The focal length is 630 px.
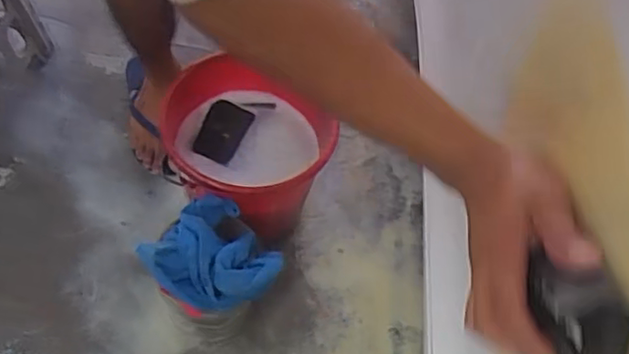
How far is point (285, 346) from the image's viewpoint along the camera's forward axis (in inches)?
41.19

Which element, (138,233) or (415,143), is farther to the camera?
(138,233)

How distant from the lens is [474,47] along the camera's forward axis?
33.75 inches

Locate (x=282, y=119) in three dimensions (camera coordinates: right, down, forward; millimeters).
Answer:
(-55, -98, 1067)

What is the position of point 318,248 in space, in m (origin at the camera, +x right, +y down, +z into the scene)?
(0.005, 0.129, 1.135)

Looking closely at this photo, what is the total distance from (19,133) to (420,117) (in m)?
0.895

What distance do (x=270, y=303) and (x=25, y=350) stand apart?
40.3 cm

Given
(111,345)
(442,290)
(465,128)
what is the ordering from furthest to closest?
(111,345) > (442,290) > (465,128)

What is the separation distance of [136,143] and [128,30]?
0.750 ft

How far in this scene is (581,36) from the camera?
474 millimetres

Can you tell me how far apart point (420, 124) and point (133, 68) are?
890mm

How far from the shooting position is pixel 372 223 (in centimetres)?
118.8

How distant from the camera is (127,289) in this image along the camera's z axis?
3.430 feet

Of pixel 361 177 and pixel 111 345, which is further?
pixel 361 177

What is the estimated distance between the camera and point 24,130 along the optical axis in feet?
3.721

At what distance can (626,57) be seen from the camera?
0.413 meters

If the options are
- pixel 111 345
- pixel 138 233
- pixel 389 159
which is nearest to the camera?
pixel 111 345

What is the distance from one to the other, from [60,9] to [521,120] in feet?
3.699

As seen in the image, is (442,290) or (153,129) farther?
(153,129)

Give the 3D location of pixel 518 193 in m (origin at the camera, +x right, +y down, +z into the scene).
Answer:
(0.134, 0.011, 0.428)

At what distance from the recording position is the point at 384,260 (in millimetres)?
1144

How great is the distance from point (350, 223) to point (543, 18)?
2.228 ft

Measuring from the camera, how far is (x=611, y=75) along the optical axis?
0.427 m
